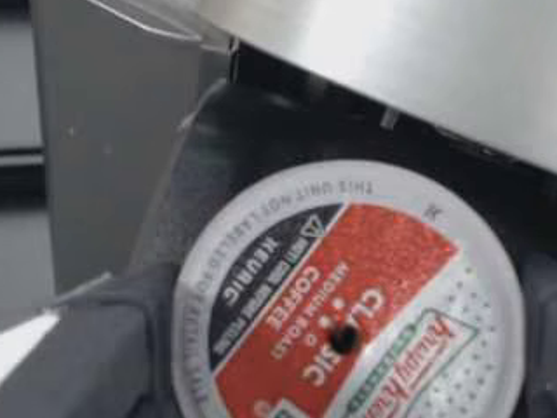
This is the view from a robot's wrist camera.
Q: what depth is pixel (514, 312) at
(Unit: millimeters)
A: 115 mm
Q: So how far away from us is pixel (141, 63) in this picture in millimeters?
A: 261 mm
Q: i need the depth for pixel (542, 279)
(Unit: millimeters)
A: 109 mm
